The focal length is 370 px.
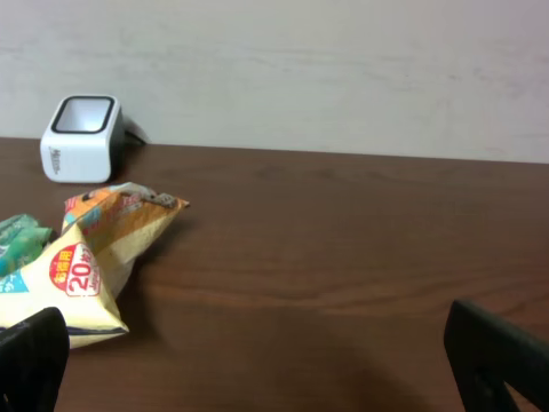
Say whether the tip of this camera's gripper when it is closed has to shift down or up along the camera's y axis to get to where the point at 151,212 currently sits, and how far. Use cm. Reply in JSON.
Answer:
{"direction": "up", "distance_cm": 2.9}

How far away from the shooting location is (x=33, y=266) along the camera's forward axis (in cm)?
22.6

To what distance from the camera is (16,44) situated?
518 millimetres

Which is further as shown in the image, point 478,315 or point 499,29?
point 499,29

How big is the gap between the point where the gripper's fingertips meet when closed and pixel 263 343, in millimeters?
204

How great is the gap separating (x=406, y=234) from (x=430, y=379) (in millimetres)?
184

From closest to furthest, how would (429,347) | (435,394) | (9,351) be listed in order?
(9,351)
(435,394)
(429,347)

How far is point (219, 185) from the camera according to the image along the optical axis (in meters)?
0.492

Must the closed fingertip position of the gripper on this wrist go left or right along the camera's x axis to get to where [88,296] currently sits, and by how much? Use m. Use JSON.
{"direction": "left", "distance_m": 0.107}

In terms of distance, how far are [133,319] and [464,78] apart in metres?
0.551

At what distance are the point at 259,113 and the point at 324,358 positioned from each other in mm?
399

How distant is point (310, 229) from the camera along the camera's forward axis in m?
0.422

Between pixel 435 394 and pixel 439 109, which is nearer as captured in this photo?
pixel 435 394

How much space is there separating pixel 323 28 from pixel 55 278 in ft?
1.528

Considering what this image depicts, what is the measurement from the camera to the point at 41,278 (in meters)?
0.220

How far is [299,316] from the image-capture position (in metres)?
0.312

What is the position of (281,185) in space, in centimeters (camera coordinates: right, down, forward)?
(0.9, -2.7, 50.3)

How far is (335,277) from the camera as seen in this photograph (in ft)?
1.168

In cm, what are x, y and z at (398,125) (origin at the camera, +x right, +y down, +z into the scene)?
(19.3, -12.6, 59.3)

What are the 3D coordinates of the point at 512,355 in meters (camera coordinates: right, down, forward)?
(0.047, 0.029, 0.076)

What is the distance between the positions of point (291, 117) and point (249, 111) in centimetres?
6.5

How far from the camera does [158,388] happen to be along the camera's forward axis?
247 mm

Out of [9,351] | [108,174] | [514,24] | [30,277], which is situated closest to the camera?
[9,351]

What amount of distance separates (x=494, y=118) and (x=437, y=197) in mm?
193

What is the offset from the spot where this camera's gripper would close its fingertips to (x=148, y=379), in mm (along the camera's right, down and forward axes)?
(-81, 86, 157)

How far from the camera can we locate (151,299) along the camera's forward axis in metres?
0.315
